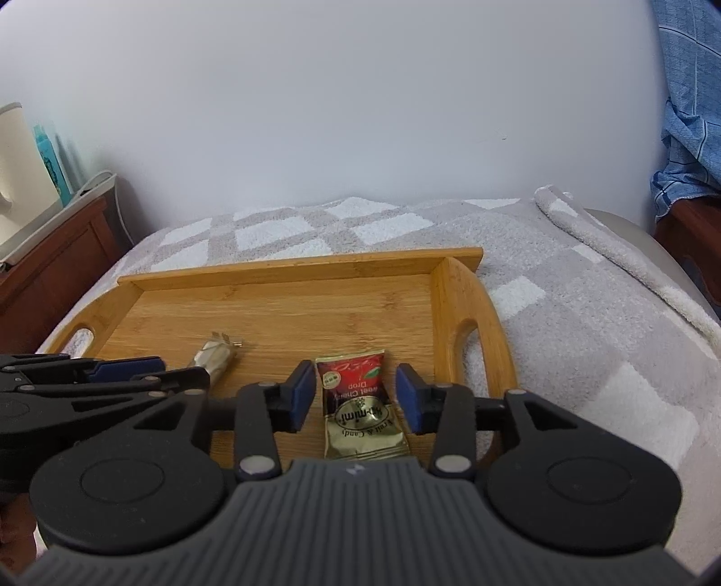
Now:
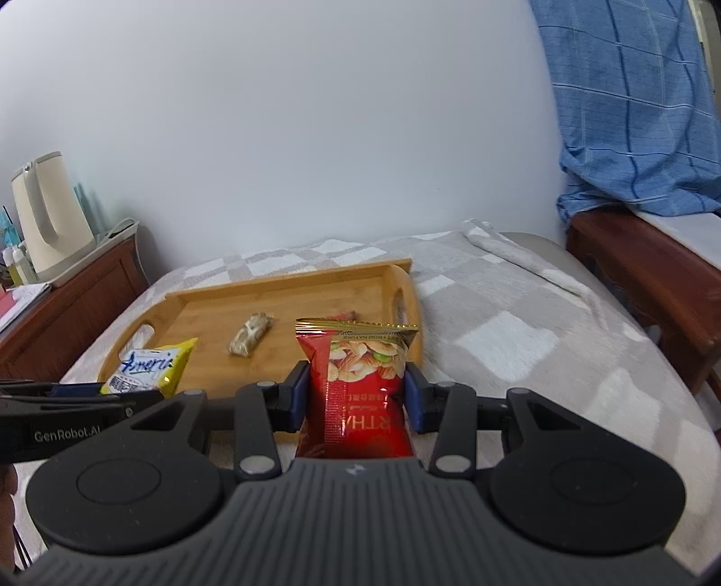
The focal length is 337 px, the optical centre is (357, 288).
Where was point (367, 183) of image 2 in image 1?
[407, 122]
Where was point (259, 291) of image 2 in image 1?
[234, 284]
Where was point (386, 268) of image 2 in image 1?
[439, 262]
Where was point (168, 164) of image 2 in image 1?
[146, 102]
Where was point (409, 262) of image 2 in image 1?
[476, 253]
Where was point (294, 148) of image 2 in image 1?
[305, 71]
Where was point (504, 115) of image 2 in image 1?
[597, 54]
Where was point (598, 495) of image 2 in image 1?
on the gripper
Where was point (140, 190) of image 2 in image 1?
[117, 136]
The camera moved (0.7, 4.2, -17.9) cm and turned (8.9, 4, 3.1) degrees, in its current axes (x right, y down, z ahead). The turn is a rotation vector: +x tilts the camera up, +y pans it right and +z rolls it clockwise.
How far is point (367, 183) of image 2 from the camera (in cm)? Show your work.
Same point in image 1: (407, 122)
Lens distortion: too large to triangulate
Depth by eye ≈ 62.5 cm
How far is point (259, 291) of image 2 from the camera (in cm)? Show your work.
Same point in image 1: (234, 284)
Lens distortion: small
With the camera's turn undone = (234, 284) rotated by (-8.9, -4, -3.1) degrees = (206, 345)
Parallax in y = 345 − 291 = 54 px
Pixels from centre = 345 − 288 = 57 px
Depth = (focal length × move down − pixels from centre × move ahead) / parallax = (337 × 4.2 − 57 × (-17.9)) / 54 = (1415.4 − (-1020.3)) / 54 = 2435.7 / 54 = 45.1 cm
